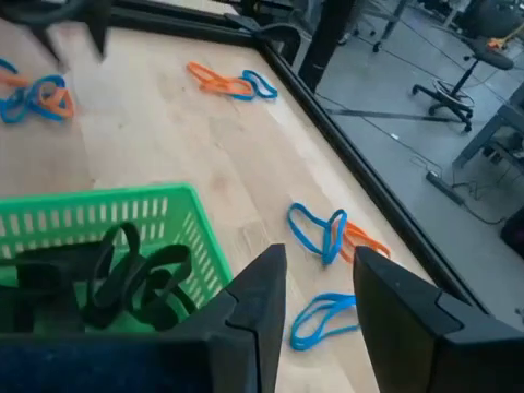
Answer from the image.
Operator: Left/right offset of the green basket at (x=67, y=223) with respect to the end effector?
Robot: Left 15.6 cm.
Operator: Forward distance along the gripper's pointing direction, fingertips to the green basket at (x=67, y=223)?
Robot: Roughly 11.4 cm.
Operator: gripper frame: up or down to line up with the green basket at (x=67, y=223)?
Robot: Down.
